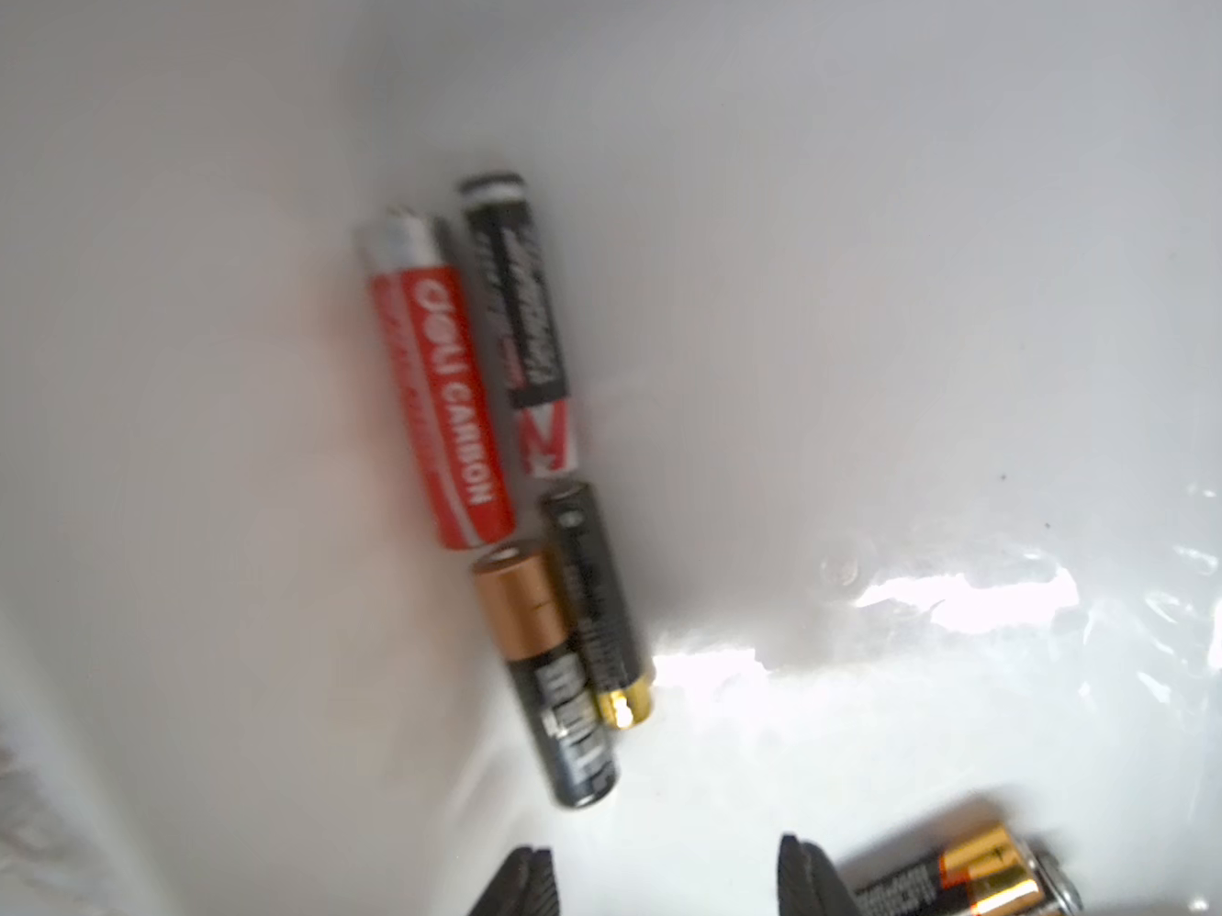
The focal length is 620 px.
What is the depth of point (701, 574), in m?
0.11
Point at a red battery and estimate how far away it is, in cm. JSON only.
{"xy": [414, 280], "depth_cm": 8.9}
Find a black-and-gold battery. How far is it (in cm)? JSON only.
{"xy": [511, 575], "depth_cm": 10.0}
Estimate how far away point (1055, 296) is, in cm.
9.1
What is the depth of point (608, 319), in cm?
9.7
